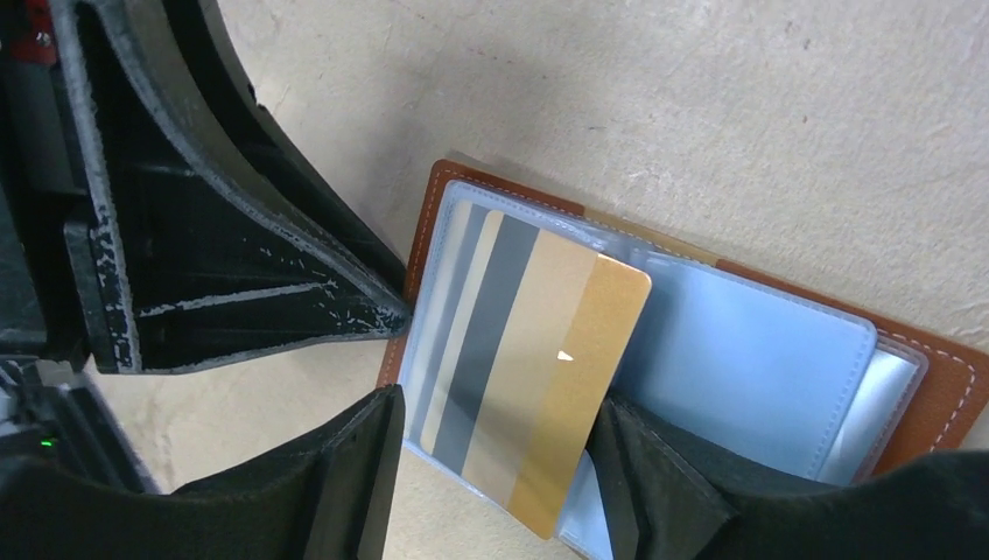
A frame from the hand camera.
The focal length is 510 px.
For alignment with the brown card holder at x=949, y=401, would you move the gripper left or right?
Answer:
Right.
